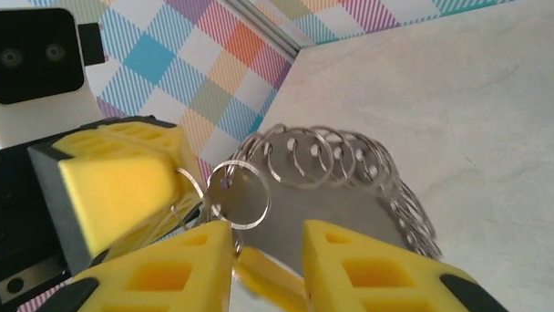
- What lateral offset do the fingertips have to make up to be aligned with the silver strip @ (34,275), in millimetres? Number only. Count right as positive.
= -100
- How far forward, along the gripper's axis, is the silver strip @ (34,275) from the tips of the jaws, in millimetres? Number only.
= 37
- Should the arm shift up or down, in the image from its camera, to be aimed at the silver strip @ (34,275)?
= down
